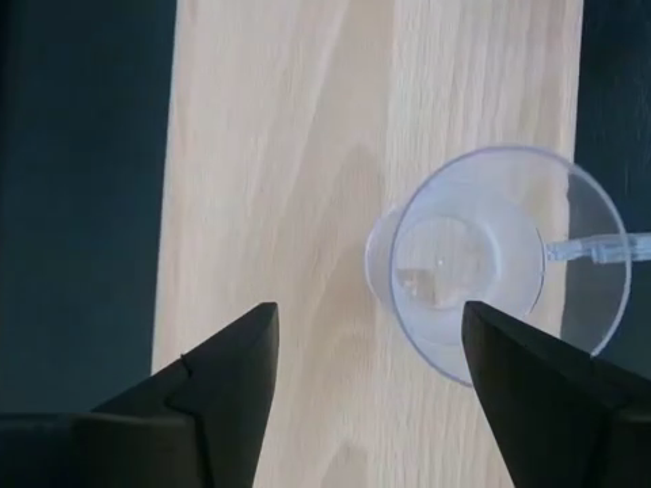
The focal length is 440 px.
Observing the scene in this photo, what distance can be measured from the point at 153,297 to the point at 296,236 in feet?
0.333

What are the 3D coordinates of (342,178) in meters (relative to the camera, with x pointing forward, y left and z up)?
(0.215, -0.008, 0.032)

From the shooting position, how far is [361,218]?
0.704 ft

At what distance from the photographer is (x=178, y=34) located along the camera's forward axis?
0.216 m

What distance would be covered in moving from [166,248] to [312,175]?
0.260ft

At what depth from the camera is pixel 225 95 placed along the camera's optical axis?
21.6 centimetres

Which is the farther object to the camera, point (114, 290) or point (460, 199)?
point (114, 290)

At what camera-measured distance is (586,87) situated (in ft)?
0.854

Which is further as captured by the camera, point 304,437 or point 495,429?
point 304,437

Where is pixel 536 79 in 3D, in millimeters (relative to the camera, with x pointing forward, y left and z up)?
(218, -106, 83)

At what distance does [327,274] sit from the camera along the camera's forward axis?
21.4cm

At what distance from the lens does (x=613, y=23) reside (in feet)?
0.856

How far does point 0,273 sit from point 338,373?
0.208 meters

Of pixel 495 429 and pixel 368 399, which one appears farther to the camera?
pixel 368 399

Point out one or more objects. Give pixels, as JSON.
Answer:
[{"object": "clear glass cup", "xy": [491, 265]}]

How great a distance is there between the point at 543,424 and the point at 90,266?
10.08 inches

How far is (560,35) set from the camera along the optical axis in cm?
21.9

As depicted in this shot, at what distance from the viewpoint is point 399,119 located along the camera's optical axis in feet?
0.712
